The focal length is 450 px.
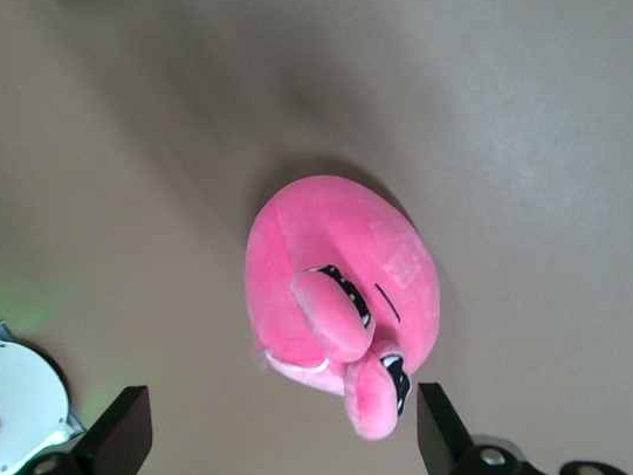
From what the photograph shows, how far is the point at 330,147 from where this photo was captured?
0.409 meters

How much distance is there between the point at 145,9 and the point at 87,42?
0.072 meters

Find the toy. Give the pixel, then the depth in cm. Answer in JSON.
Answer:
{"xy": [342, 297], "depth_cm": 26.0}

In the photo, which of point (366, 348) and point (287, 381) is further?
point (287, 381)

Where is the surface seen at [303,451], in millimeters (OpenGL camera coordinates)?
(-15, -247, -526)

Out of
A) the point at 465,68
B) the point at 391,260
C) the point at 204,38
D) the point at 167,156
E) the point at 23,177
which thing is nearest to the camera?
the point at 391,260

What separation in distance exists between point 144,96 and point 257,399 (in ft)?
1.139

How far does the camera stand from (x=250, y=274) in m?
0.359

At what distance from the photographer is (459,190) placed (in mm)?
393

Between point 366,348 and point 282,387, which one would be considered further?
point 282,387

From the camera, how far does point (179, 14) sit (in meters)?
0.402

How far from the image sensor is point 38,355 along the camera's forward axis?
58.4cm

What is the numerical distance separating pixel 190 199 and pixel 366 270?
22.6 cm

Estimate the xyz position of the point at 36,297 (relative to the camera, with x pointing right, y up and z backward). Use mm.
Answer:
(-345, -74, -554)

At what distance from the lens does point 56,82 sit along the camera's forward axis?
453 millimetres

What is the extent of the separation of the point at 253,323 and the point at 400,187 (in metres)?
0.174

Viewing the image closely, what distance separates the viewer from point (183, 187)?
1.499 ft

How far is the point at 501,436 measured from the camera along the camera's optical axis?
0.458 metres
